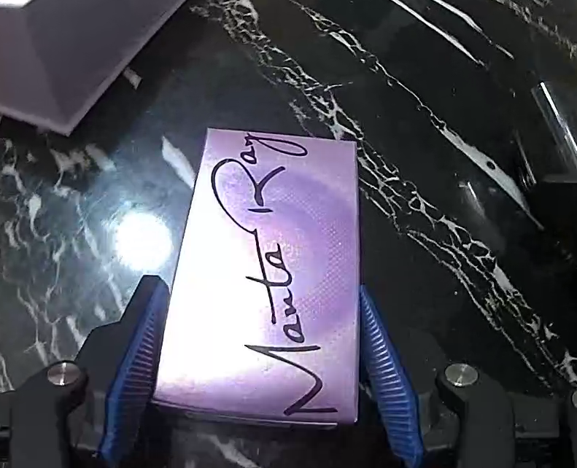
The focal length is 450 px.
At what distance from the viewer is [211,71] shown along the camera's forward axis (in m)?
0.179

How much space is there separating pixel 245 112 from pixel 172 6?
8.0 centimetres

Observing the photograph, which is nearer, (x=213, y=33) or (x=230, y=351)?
(x=230, y=351)

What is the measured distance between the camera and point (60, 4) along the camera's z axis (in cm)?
12.2

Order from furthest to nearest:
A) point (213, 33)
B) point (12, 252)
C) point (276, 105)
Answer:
point (213, 33) > point (276, 105) > point (12, 252)

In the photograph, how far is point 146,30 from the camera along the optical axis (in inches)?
7.14

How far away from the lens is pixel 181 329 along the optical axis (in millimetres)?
108

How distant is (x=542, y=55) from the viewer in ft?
0.700

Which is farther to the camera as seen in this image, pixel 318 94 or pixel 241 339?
pixel 318 94

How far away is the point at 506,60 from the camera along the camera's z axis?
0.674ft

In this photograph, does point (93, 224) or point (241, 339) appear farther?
point (93, 224)

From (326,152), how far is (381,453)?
0.092 meters

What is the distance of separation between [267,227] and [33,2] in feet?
0.334

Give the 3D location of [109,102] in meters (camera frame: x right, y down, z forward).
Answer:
(-0.073, -0.052, 0.166)

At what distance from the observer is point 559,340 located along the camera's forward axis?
0.132 meters

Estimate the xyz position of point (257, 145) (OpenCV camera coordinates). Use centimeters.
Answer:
(-1.0, -2.8, 14.0)

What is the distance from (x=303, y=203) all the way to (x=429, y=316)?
0.174 feet

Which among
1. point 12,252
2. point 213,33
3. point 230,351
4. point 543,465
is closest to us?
point 543,465

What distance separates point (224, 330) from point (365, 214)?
0.066 meters

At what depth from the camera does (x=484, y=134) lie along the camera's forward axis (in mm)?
175

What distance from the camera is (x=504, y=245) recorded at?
0.149m

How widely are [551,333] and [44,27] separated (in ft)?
0.652

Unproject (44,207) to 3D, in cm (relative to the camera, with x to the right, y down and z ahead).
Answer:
(-8.5, -0.7, 13.9)
